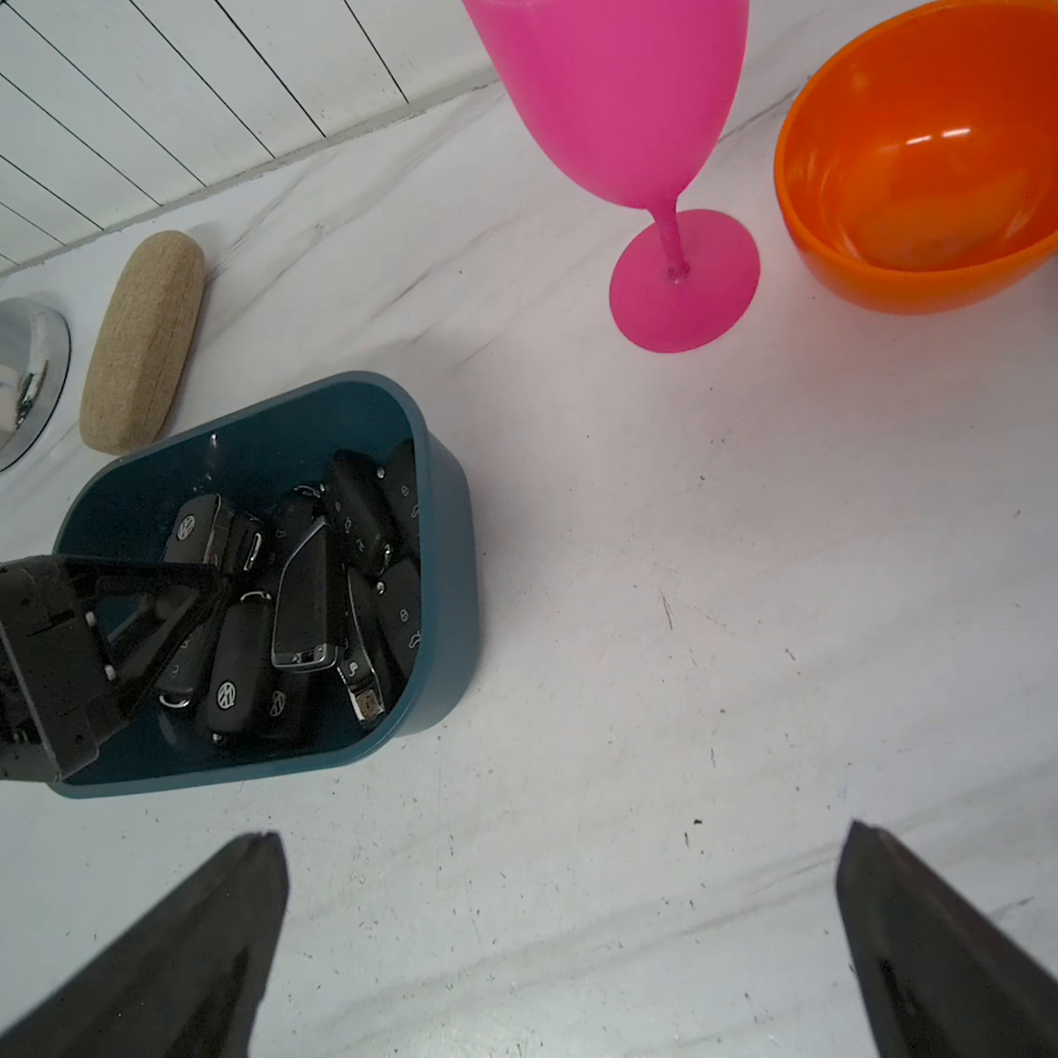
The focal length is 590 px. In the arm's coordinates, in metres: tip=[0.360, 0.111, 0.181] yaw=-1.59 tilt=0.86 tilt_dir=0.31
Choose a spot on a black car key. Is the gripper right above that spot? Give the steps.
Black car key: pixel (359, 512)
Spot straight below the gripper: (708, 799)
Offset right in the picture ~ -0.164 m
Offset up in the picture ~ 0.124 m
Picture right, in the arm's axes = (cos(yaw), sin(yaw)) = (cos(-1.59), sin(-1.59)) = (-0.019, -1.000)
Picture up, in the arm's axes = (-sin(yaw), cos(yaw)) = (1.000, -0.019)
Move = offset right * picture right + offset up * picture up = -0.164 * (-0.019, -1.000) + 0.124 * (1.000, -0.019) = (0.127, 0.162) m
Goal = tip + move = (0.360, 0.111) + (0.127, 0.162) = (0.487, 0.273) m
Length of the move = sqrt(0.127**2 + 0.162**2) = 0.206 m
Lined up (within 0.02 m)? 0.206 >= 0.02, so no
